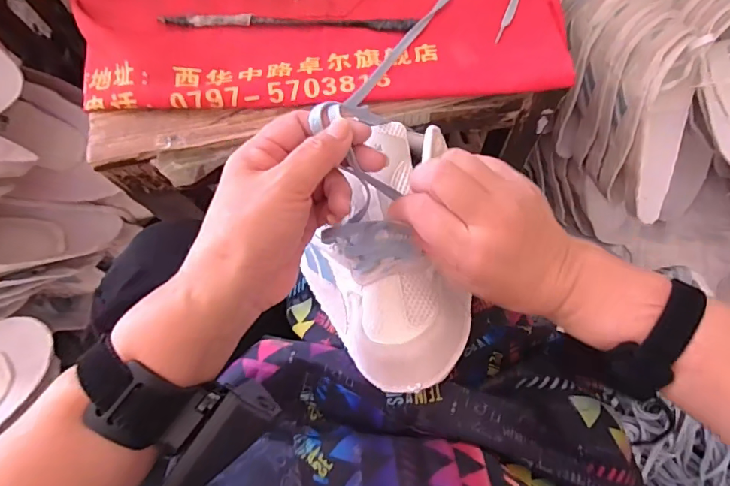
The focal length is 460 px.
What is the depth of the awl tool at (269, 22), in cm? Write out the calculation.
Opposite edges: (158, 20), (414, 25)
Real size across the line of sight ≈ 23.7 cm
Apparent size = √((414 − 158)² + (25 − 20)²) = 256 px
Distance = focal length × real size / apparent size = 460 × 23.7 / 256 = 42.6 cm
